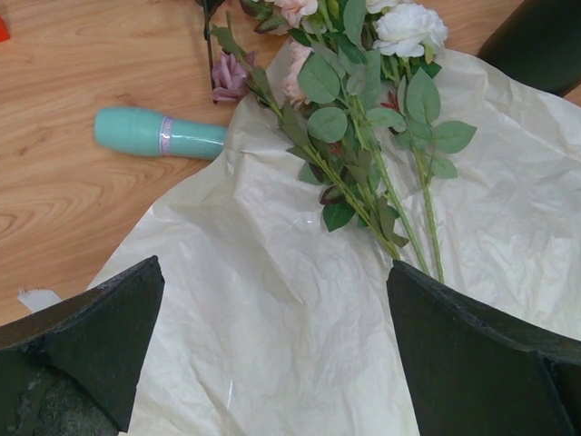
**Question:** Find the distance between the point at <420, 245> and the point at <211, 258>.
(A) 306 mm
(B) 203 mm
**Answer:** B

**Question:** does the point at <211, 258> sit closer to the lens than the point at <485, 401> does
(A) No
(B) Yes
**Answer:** A

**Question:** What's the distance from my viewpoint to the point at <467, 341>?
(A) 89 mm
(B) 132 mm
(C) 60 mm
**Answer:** A

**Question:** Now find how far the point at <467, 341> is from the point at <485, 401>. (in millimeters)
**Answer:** 13 mm

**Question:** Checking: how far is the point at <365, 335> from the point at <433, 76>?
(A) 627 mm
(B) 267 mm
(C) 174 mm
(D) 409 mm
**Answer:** B

